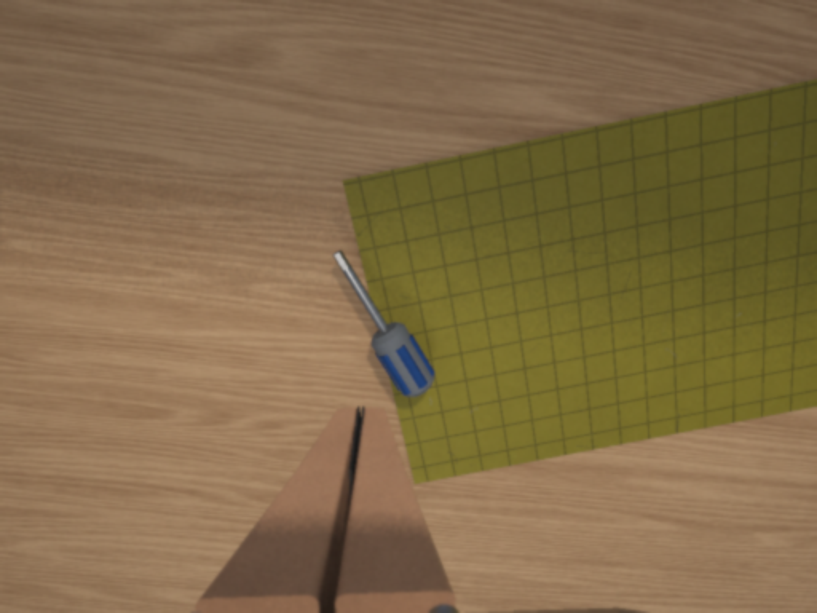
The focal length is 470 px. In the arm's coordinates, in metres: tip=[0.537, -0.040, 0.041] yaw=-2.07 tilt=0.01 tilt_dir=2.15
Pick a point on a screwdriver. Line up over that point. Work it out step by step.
Screwdriver: at (393, 342)
Where the gripper would land: (374, 316)
Gap right in the picture ≈ 0.010 m
Gap up in the picture ≈ -0.013 m
Picture right, in the arm's axes = (cos(yaw), sin(yaw)) = (cos(-2.07), sin(-2.07)) = (-0.479, -0.878)
Picture up, in the arm's axes = (-sin(yaw), cos(yaw)) = (0.878, -0.479)
Move = gap right × picture right + gap up × picture up = 0.010 × (-0.479, -0.878) + (-0.013) × (0.878, -0.479) = (-0.016, -0.003) m
Goal = tip + move = (0.537, -0.040) + (-0.016, -0.003) = (0.521, -0.043) m
Length of the move = √((-0.016)² + (-0.003)²) = 0.016 m
Lined up before moving (within 0.02 m)? 0.016 < 0.02, so yes
